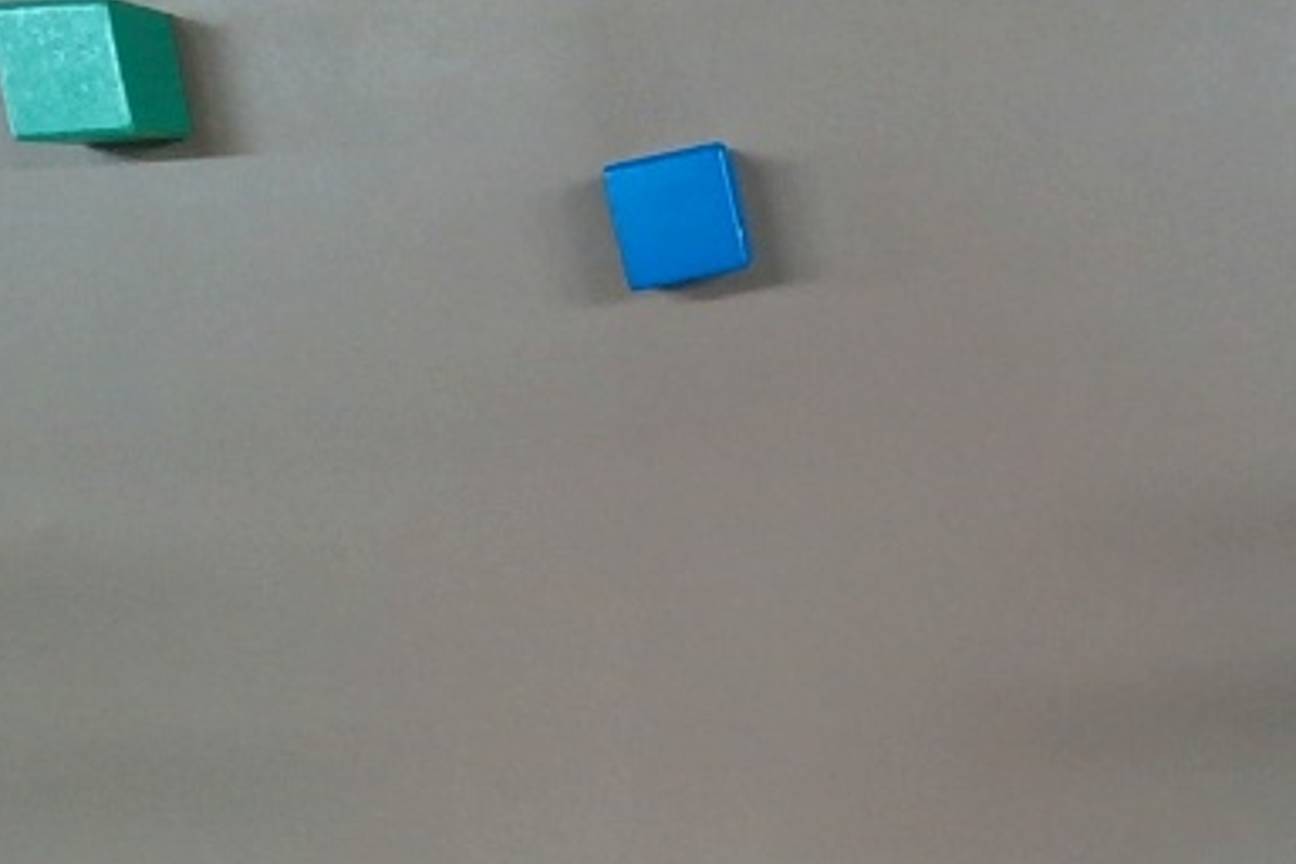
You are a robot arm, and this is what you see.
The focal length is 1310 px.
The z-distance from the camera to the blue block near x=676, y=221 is 52.3 cm.
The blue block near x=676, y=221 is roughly 5.3 cm across.
